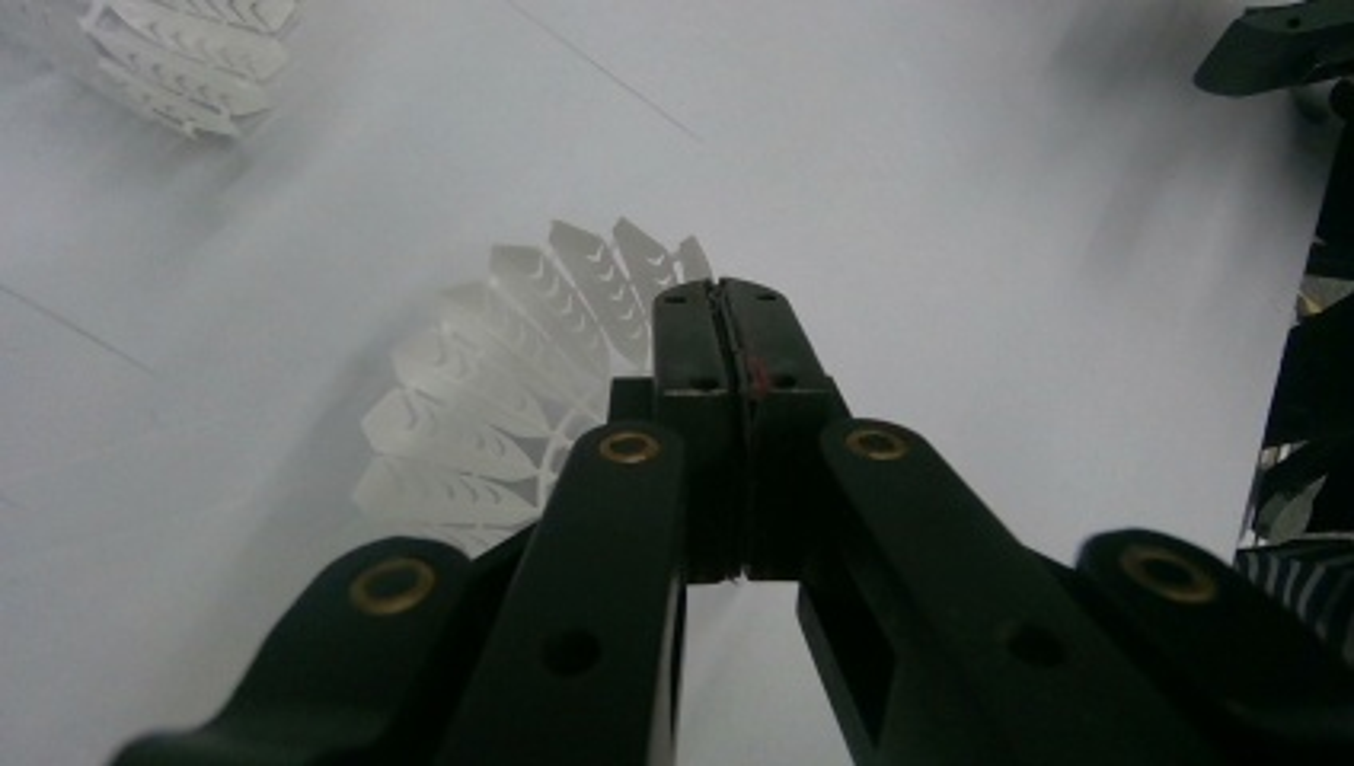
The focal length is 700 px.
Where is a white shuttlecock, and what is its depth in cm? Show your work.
Position in the image: (506, 371)
Opposite edges: (396, 524), (625, 221)
Size in pixels = √((625 - 396)² + (524 - 221)²) = 380 px
Physical size ≈ 8.8 cm
Depth = focal length × physical size / size in pixels = 700 × 8.8 / 380 = 16.2 cm
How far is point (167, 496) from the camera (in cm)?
13.1
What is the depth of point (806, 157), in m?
0.194
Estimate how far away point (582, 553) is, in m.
0.063
